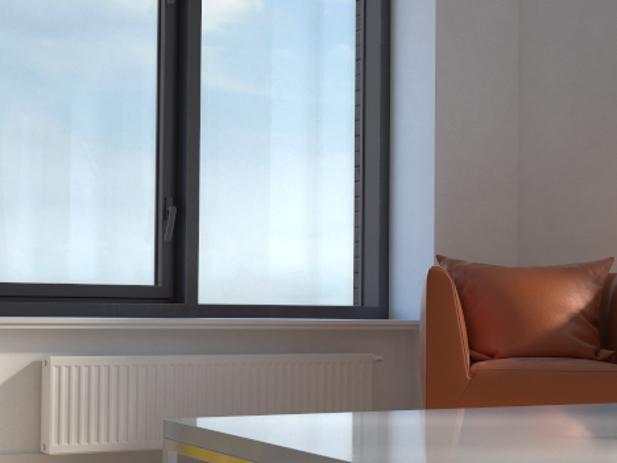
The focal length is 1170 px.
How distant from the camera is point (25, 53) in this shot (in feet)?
15.3

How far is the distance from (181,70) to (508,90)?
57.4 inches

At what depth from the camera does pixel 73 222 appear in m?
4.71

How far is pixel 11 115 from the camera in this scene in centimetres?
461

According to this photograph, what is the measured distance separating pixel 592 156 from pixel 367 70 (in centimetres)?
108

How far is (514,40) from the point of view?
17.4 ft

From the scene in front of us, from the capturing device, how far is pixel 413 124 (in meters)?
5.20

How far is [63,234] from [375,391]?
4.85 feet

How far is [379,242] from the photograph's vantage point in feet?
17.4

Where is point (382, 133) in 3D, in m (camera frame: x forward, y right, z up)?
(5.33, 0.33, 0.44)

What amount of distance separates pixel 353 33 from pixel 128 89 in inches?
45.5

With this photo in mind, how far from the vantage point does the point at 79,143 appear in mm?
4743

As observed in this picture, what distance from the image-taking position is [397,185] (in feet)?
17.3

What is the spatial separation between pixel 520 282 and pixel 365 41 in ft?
5.36

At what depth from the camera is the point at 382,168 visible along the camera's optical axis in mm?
5322

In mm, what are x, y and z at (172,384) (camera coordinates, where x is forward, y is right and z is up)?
(4431, -522, -585)

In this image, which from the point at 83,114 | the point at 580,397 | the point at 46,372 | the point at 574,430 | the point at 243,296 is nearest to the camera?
the point at 574,430

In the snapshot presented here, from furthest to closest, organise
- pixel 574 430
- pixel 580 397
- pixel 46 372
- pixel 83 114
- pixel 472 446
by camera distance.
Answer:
pixel 83 114
pixel 46 372
pixel 580 397
pixel 574 430
pixel 472 446

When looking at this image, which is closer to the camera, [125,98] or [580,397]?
[580,397]

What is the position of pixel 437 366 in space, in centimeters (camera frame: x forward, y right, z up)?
(393, 43, -45)

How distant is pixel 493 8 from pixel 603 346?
1.62 m

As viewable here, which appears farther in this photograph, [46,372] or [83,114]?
[83,114]

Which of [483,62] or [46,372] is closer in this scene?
[46,372]
